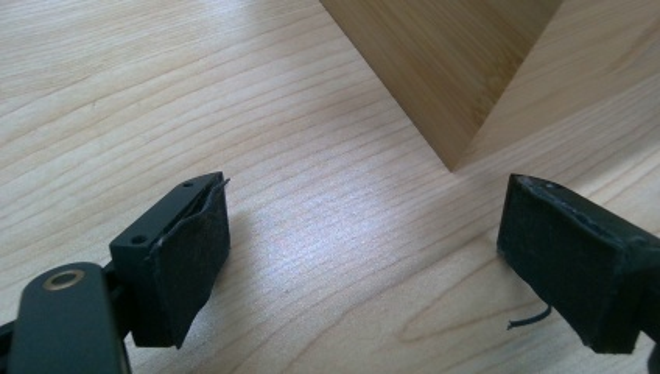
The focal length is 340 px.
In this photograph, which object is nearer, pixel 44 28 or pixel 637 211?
pixel 637 211

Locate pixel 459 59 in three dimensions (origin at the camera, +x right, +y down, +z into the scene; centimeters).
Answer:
(3.3, -3.3, 8.7)

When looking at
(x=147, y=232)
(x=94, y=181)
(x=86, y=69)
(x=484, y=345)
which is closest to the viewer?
(x=147, y=232)

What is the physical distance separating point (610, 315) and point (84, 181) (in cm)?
14.4

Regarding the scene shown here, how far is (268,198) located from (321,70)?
5.7cm

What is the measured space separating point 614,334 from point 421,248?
48 millimetres

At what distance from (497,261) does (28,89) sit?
0.584 feet

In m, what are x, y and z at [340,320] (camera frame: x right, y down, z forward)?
(0.003, 0.037, 0.093)

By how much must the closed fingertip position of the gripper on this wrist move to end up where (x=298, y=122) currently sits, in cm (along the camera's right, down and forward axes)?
(-2.1, -3.1, 0.8)

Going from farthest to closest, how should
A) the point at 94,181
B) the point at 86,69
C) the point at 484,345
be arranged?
the point at 86,69, the point at 94,181, the point at 484,345

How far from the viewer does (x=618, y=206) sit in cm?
10.6

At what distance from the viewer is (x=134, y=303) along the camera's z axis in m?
0.062

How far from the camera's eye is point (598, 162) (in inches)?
4.46

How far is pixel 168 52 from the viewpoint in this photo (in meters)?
0.137

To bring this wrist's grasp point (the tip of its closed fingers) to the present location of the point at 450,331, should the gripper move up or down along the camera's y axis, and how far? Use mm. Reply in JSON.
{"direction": "down", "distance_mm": 32}

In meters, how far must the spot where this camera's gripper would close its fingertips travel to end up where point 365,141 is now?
0.024

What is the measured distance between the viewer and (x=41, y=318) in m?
0.051

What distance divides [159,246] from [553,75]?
9.7 cm

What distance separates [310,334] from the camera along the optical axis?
0.091m

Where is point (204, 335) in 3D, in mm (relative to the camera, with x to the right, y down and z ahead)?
(-34, 40, 91)

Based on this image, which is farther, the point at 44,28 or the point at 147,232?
the point at 44,28

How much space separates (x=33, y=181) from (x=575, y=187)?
17.9 cm

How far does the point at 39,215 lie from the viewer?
0.348ft

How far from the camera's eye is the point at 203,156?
116 millimetres

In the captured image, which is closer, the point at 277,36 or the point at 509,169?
the point at 509,169

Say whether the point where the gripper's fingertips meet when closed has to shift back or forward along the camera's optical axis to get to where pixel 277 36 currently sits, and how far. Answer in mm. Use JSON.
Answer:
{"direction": "forward", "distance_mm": 27}

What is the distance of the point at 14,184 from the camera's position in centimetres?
11.1
